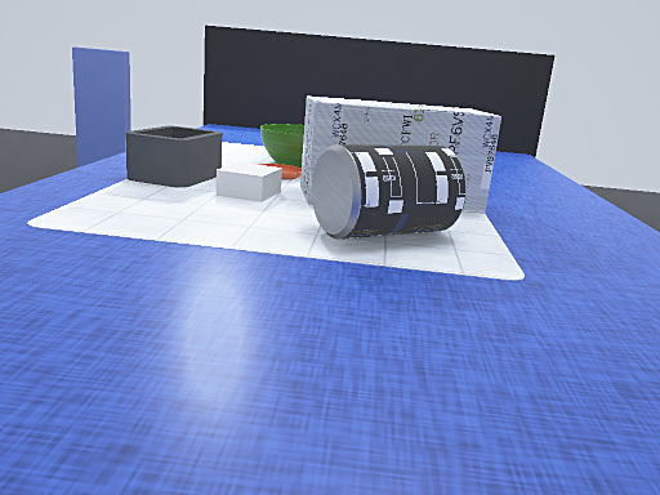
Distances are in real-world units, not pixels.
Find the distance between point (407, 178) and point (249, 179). Approx. 0.177 m
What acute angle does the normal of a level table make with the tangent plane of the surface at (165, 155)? Approx. 0°
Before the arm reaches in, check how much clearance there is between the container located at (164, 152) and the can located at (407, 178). Approx. 0.167 m
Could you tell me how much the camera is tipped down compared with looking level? Approx. 18°
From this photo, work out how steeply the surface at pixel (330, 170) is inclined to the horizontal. Approx. 90°
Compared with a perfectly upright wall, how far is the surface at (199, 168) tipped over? Approx. 0°
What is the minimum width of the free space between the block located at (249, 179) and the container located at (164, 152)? Approx. 0.038 m
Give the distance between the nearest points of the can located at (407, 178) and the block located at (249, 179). Approx. 0.084 m
